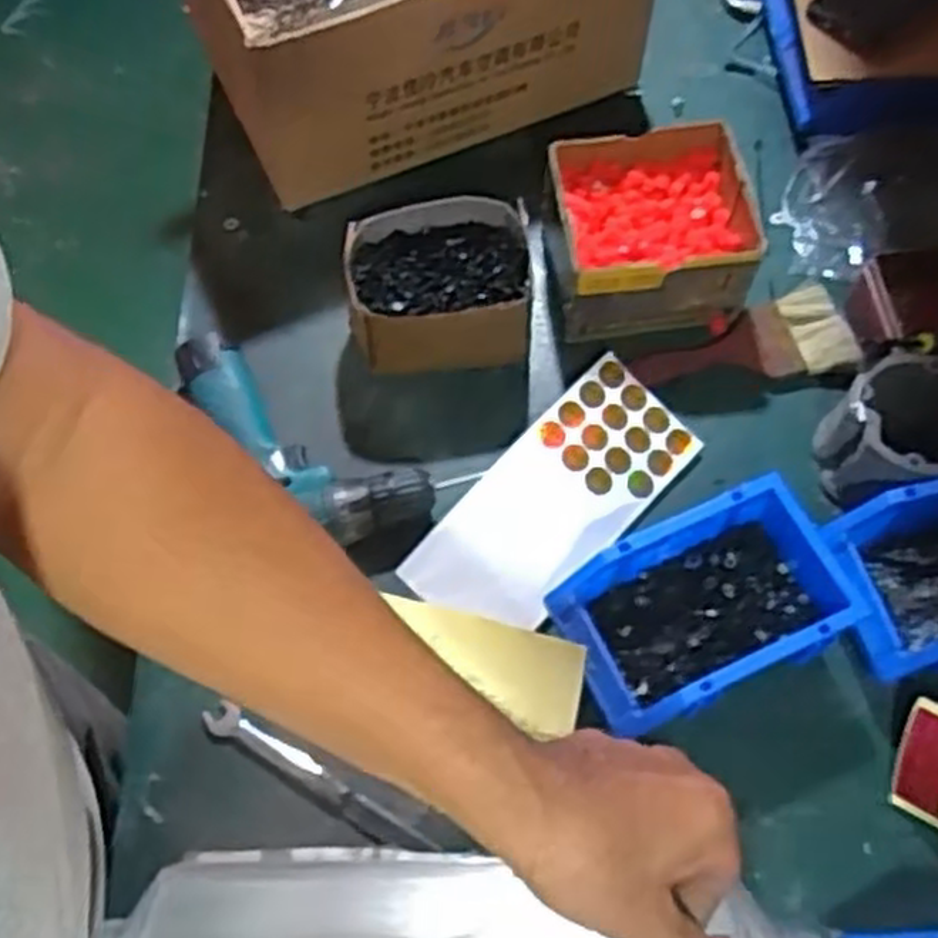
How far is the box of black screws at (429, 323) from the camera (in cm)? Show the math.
Endpoints: (345, 283), (528, 283)
Physical span ≈ 14.9 cm
Span in the image = 528 − 345 = 183 px
Focal length ≈ 1000 px
Depth = focal length × physical span ÷ span in the image = 1000 × 14.9 ÷ 183 = 81.4 cm
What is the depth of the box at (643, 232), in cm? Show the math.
Endpoints: (554, 264), (763, 236)
Physical span ≈ 17.4 cm
Span in the image = √((763 − 554)² + (264 − 236)²) = 211 px
Depth = focal length × physical span ÷ span in the image = 1000 × 17.4 ÷ 211 = 82.5 cm
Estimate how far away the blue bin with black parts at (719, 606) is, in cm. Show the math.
Endpoints: (584, 689), (832, 564)
Physical span ≈ 19.1 cm
Span in the image = √((832 − 584)² + (689 − 564)²) = 278 px
Depth = focal length × physical span ÷ span in the image = 1000 × 19.1 ÷ 278 = 68.7 cm
